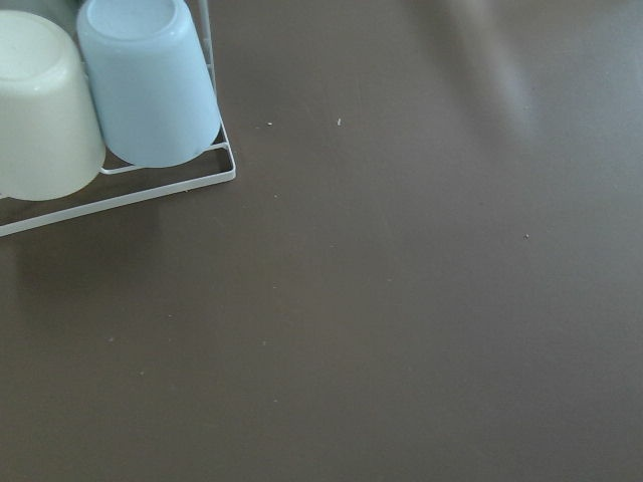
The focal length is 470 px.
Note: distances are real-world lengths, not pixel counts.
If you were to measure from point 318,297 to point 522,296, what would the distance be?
17.7 cm

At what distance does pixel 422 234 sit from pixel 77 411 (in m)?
0.296

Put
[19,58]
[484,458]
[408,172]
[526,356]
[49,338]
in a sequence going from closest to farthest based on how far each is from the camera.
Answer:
[19,58], [49,338], [484,458], [526,356], [408,172]

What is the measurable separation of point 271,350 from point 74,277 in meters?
0.157

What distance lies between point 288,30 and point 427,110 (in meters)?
0.153

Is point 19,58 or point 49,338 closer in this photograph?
point 19,58

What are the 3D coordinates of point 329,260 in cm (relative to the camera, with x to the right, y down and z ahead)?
(0.6, 1.4, 38.4)

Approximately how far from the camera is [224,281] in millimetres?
365

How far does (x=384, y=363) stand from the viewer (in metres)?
0.366

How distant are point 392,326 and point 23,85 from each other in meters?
0.288

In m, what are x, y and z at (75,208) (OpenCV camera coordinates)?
(-0.186, -0.027, 0.353)

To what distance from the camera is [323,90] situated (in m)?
0.431

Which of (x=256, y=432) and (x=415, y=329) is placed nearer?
(x=256, y=432)

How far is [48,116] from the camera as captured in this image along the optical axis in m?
0.239

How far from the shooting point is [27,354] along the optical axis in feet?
1.076

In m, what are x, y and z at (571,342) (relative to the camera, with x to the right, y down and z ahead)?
(0.211, 0.084, 0.395)

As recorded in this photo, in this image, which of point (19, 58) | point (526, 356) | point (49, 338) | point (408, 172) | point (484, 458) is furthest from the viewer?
point (408, 172)

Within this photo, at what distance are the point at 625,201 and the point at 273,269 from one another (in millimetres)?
343

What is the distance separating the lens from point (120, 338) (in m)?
0.341

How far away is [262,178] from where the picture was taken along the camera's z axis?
1.298 feet

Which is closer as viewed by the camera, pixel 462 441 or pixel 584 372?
pixel 462 441

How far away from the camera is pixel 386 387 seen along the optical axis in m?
0.360

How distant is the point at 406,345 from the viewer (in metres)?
0.373
